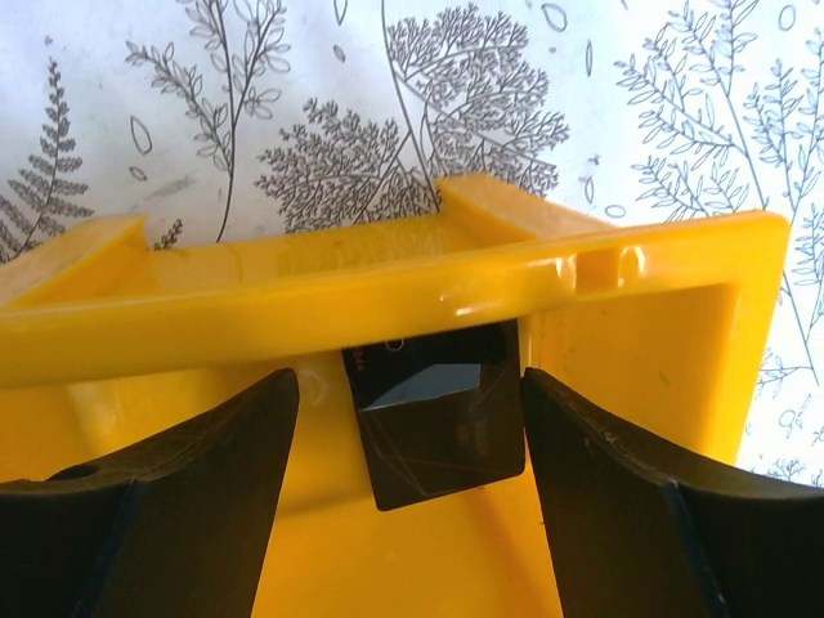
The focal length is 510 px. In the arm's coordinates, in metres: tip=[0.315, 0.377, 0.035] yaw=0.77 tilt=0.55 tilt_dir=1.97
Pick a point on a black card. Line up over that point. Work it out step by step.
Black card: pixel (435, 398)
Spot straight below the gripper: (403, 372)
Offset right in the picture ≈ 0.011 m
Offset up in the picture ≈ -0.010 m
Picture right, in the arm's axes = (cos(yaw), sin(yaw)) = (cos(0.77), sin(0.77)) = (0.718, 0.696)
Picture up, in the arm's axes = (-sin(yaw), cos(yaw)) = (-0.696, 0.718)
Move = offset right × picture right + offset up × picture up = 0.011 × (0.718, 0.696) + (-0.010) × (-0.696, 0.718) = (0.015, 0.000) m
New position = tip + move = (0.315, 0.377) + (0.015, 0.000) = (0.330, 0.377) m
Length of the move = √(0.015² + 0.000²) = 0.015 m
Lined up already (within 0.02 m)? 0.015 < 0.02, so yes
